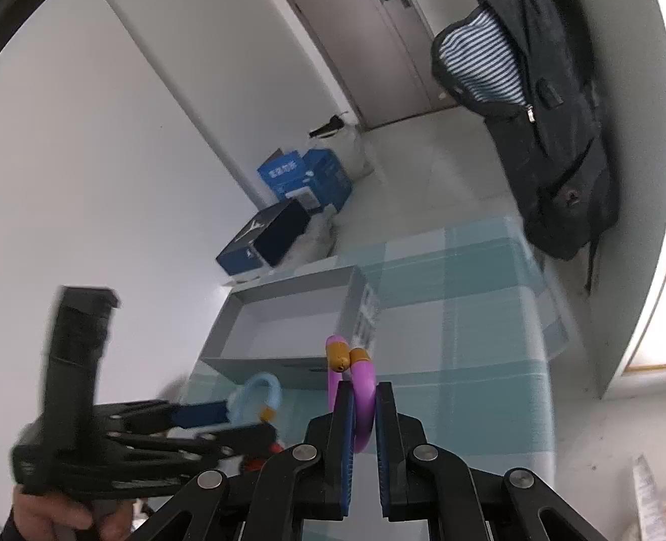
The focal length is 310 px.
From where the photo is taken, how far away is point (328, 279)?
1.014 feet

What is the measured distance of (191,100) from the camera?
118.9 cm

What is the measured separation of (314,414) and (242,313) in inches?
6.80

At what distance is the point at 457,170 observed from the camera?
1.284 m

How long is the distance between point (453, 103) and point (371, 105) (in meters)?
0.646

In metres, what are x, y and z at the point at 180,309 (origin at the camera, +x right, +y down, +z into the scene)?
(-0.583, 0.131, 1.078)

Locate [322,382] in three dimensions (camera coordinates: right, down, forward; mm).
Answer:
(-10, 99, 264)

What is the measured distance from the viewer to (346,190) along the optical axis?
1.576 meters

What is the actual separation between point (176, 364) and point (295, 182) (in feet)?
3.136

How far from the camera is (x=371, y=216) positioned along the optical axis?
1.334 m

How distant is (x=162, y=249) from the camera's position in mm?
1049

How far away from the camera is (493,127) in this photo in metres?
0.365

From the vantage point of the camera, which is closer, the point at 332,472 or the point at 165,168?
the point at 332,472

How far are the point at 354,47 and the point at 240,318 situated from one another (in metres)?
2.378

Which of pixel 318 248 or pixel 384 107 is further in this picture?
pixel 384 107

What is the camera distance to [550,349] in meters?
0.420
